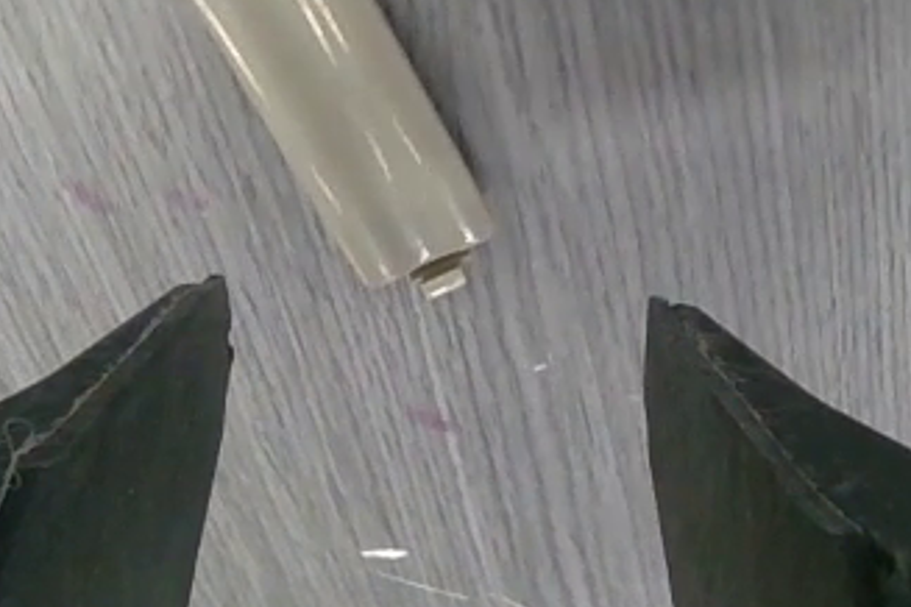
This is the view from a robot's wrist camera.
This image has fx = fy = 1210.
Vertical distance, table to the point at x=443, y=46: 0.0 in
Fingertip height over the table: 1.9 in
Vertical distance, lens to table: 6.7 in
